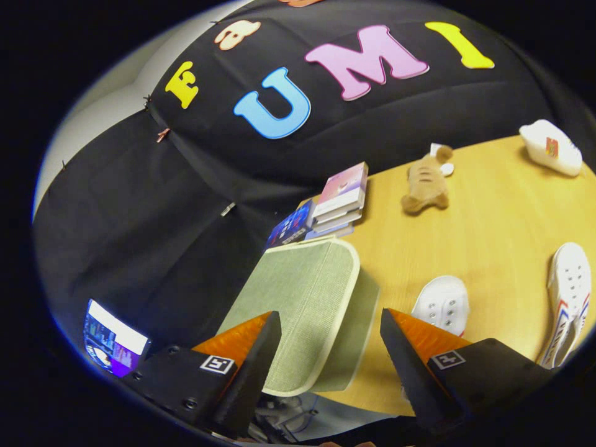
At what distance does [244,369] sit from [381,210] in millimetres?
602

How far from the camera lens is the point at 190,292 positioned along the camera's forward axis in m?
0.936

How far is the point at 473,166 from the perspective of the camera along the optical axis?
423 mm

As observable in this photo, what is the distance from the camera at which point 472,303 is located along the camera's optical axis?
0.210 metres

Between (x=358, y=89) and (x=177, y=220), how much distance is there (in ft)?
3.651

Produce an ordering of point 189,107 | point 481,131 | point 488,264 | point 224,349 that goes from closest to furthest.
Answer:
point 224,349 → point 488,264 → point 481,131 → point 189,107

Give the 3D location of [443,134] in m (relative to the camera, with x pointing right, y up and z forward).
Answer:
(0.511, 0.390, 0.537)

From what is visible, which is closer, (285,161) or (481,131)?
(481,131)

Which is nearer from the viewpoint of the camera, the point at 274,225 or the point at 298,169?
the point at 298,169

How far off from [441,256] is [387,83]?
65.5cm

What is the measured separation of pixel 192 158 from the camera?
42.06 inches

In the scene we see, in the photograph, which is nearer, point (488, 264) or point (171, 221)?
point (488, 264)

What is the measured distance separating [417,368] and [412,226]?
0.454 metres

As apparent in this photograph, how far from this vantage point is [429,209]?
443 millimetres

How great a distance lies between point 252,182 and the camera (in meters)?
1.144

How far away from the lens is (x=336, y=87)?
0.569m

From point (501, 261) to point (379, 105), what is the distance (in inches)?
26.32

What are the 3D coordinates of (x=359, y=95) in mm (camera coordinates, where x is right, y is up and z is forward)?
(193, 529, 565)

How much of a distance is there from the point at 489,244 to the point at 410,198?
0.238 m

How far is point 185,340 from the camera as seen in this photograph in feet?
2.640

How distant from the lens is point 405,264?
378mm

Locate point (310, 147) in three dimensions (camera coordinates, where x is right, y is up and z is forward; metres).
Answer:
(0.042, 0.376, 0.824)

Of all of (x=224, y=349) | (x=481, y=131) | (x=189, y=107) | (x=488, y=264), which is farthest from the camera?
(x=189, y=107)
